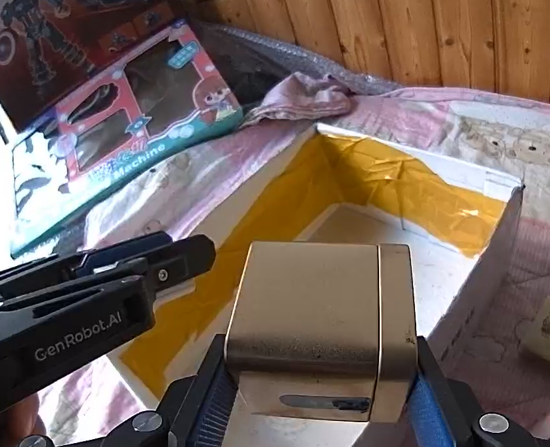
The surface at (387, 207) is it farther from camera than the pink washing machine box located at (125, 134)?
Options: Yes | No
No
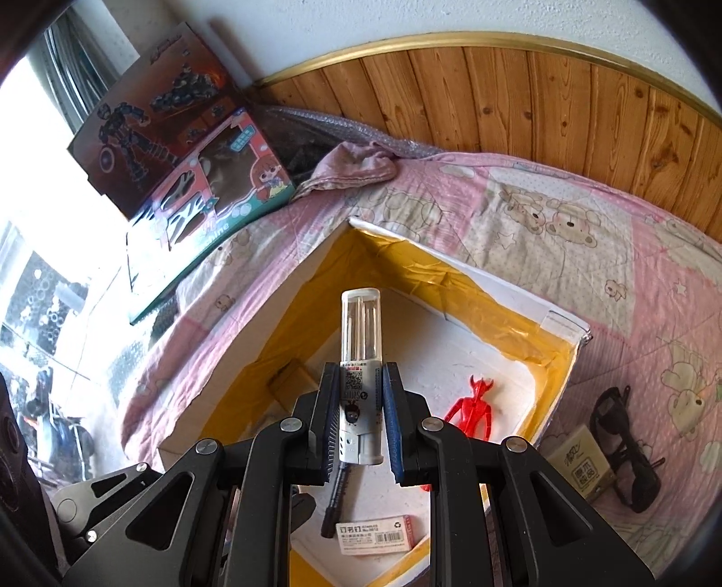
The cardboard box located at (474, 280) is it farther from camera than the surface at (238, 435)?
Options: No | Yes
No
